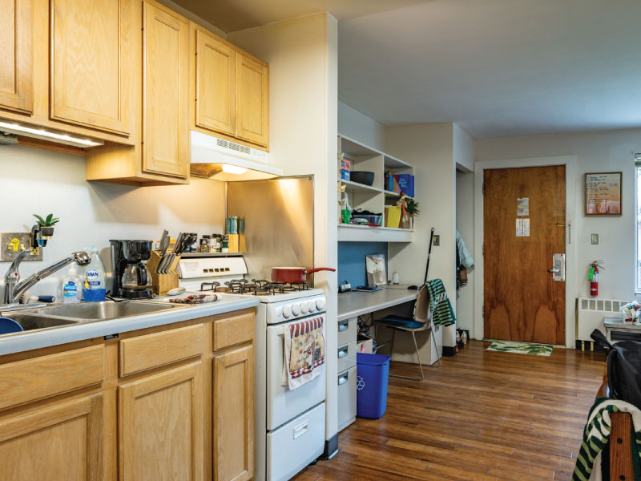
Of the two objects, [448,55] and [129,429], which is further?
[448,55]

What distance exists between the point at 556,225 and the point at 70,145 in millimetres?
5424

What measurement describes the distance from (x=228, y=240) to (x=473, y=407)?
220 cm

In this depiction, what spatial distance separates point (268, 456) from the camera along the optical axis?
94.3 inches

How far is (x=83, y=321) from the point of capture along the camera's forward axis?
172cm

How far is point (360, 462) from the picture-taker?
2.80 metres

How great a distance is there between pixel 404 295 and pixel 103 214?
284 cm

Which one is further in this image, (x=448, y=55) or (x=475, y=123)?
(x=475, y=123)

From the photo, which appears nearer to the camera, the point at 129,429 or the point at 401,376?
the point at 129,429

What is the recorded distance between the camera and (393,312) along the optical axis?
5070 mm

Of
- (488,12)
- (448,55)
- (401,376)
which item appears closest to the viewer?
(488,12)

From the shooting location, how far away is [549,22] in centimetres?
303

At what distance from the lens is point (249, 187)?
3121 mm

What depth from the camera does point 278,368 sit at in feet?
7.97

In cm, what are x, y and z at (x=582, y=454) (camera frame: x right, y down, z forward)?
(75, 61, 143)

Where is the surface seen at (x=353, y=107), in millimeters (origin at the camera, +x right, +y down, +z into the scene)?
(322, -1285, 4875)

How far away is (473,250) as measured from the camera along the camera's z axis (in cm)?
638

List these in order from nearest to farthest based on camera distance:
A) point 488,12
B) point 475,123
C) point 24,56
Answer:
1. point 24,56
2. point 488,12
3. point 475,123

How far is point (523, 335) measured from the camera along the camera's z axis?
615cm

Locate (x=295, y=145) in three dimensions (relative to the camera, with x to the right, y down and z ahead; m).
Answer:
(-0.15, -0.57, 3.01)

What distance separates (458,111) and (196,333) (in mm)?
3869

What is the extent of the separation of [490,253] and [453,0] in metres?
4.08

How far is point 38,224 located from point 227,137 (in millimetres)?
1051
